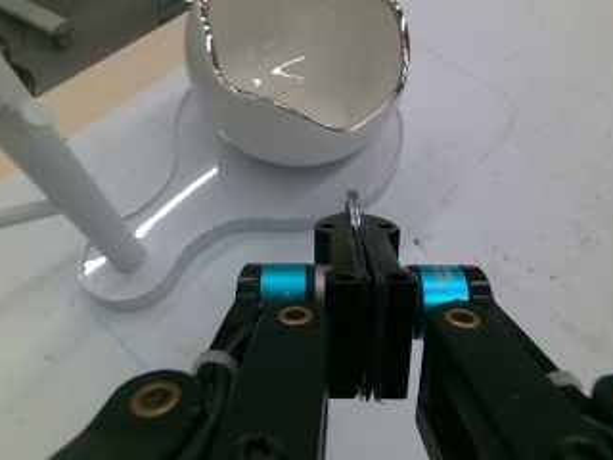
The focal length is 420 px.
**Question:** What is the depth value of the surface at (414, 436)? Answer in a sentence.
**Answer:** The camera sees the surface at (414, 436) at a depth of 21.4cm.

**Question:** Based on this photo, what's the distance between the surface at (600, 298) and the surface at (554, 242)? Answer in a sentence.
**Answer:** A string stretched from the surface at (600, 298) to the surface at (554, 242) would measure 4.3cm.

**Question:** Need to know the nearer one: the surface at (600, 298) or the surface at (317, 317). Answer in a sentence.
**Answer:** Between the surface at (317, 317) and the surface at (600, 298), the nearer to the camera turns out to be the surface at (317, 317).

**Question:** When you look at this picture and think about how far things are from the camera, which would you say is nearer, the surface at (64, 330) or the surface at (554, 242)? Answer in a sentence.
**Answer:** In the comparison between the surface at (64, 330) and the surface at (554, 242), the closer to the camera is the surface at (64, 330).

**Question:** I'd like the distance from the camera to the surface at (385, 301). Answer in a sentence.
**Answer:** The range from the camera to the surface at (385, 301) is 7.9cm.

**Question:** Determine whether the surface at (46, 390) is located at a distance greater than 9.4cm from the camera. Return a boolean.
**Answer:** True

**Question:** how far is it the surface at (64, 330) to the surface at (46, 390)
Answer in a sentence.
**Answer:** The Euclidean distance from the surface at (64, 330) to the surface at (46, 390) measures 3.3cm.

